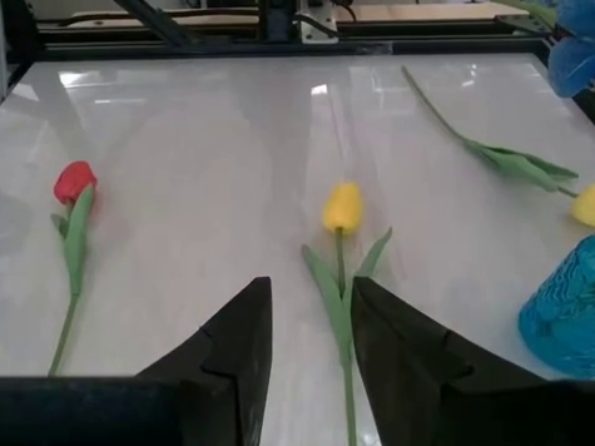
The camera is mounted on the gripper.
| the thin stem at x=75, y=296 in-plane end effector correction | Left 6.8 inches, then down 4.4 inches. |
| the green leaf at x=371, y=263 distance (gripper tips) | 8.9 inches. |
